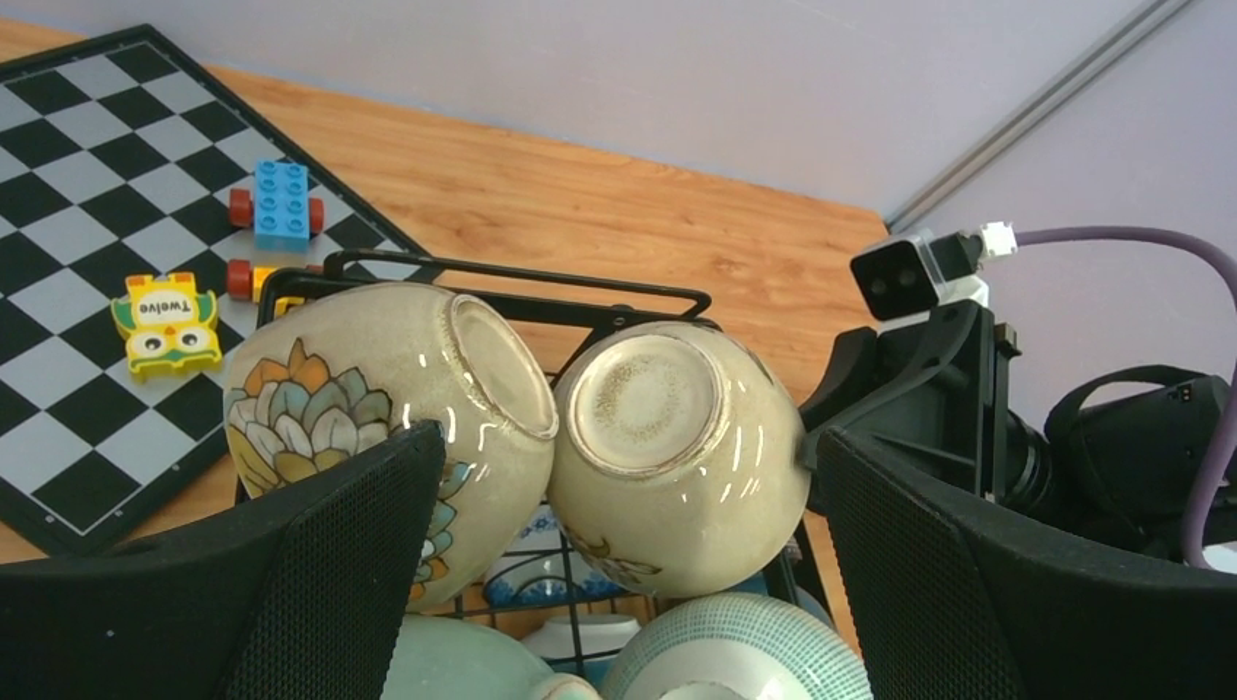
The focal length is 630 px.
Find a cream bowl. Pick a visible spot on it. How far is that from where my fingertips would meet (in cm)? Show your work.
Where the fingertips would meet: pixel (626, 435), depth: about 14.9 cm
Cream bowl: pixel (397, 353), depth: about 17.7 cm
Ahead = object depth - fingertip depth = 17.7 - 14.9 = 2.8 cm
Right of the fingertips: about -6.5 cm
Down from the fingertips: about -1.9 cm
Distance = sqrt(ahead^2 + right^2 + down^2) = sqrt(2.8^2 + (-6.5)^2 + (-1.9)^2) = 7.3 cm
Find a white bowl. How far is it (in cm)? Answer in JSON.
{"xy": [735, 648], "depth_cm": 20.3}
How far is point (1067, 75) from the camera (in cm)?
79.9
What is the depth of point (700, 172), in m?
0.822
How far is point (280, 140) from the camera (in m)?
0.525
